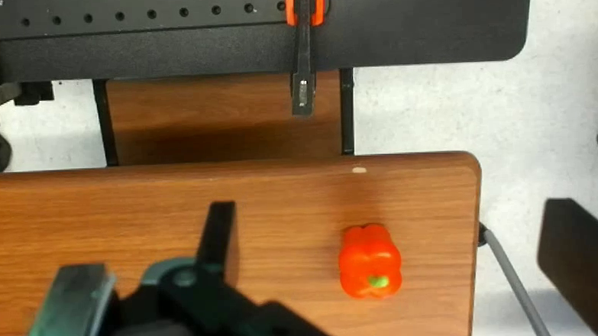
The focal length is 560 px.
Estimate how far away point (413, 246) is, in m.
0.463
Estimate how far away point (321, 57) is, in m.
0.453
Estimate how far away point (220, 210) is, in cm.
14.6
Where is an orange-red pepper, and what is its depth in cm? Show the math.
Location: (369, 261)
Edges: (370, 224), (370, 298)
Apparent size = 298 − 224 = 74 px
Real size ≈ 5.8 cm
Depth = focal length × real size ÷ apparent size = 560 × 5.8 ÷ 74 = 43.9 cm
